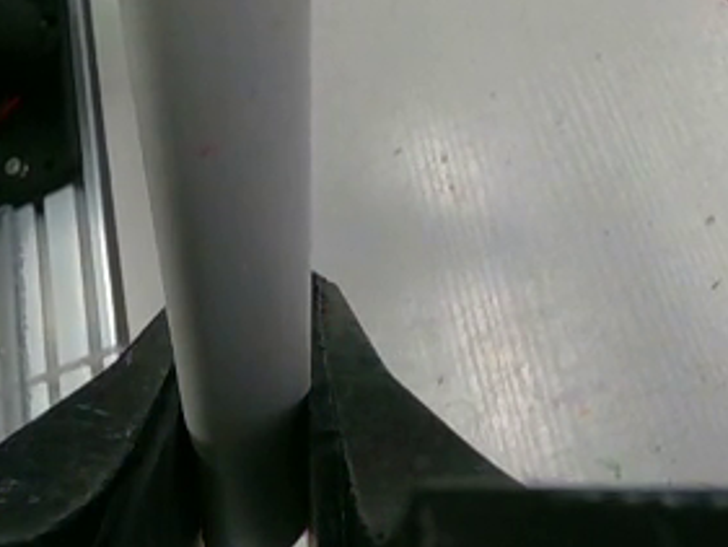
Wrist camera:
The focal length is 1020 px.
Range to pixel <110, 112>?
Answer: about 56.8cm
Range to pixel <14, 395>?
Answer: about 54.4cm
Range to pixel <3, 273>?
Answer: about 56.8cm
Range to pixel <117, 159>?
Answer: about 55.7cm
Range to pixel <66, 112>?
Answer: about 56.7cm
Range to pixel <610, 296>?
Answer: about 41.7cm
